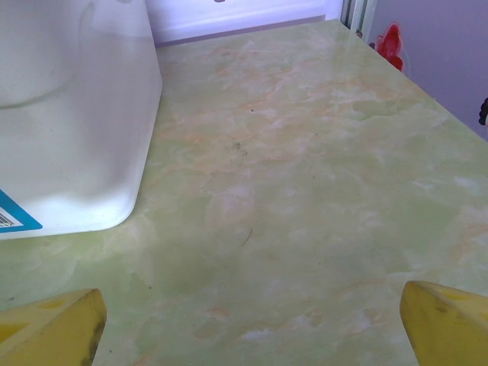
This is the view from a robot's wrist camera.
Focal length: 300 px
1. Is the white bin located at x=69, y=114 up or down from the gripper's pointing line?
up
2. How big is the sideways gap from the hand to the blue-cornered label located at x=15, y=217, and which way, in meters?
left by 0.134 m
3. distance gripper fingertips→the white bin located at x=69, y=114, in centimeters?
about 10.9 cm
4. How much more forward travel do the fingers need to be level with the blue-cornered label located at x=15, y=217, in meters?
about 0.075 m
